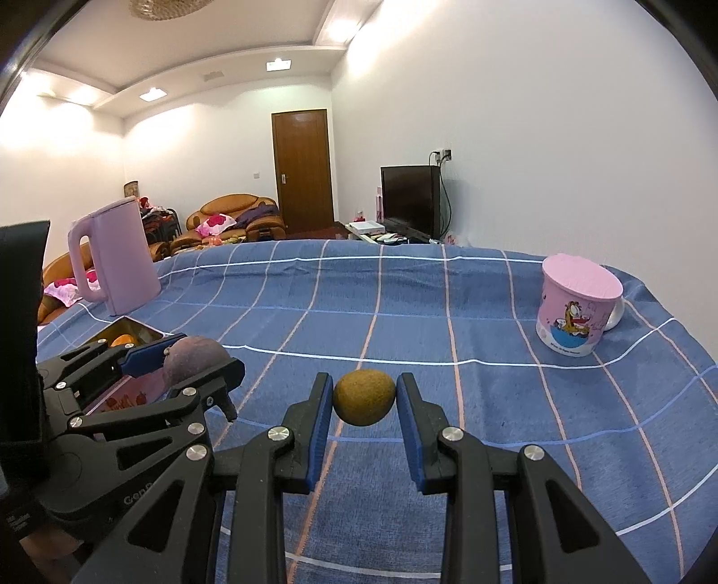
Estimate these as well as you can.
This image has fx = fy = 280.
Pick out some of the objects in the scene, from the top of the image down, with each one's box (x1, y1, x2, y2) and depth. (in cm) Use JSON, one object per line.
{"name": "brown wooden door", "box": [272, 110, 334, 234], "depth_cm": 375.5}
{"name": "black television", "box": [381, 165, 442, 240], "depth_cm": 165.5}
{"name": "brown leather sofa", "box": [170, 194, 286, 253], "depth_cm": 314.9}
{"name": "pink floral pillow", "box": [196, 214, 236, 238], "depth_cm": 305.4}
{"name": "white box", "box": [346, 221, 385, 235], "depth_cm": 214.9}
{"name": "pink cup with lid", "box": [536, 254, 623, 357], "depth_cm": 19.9}

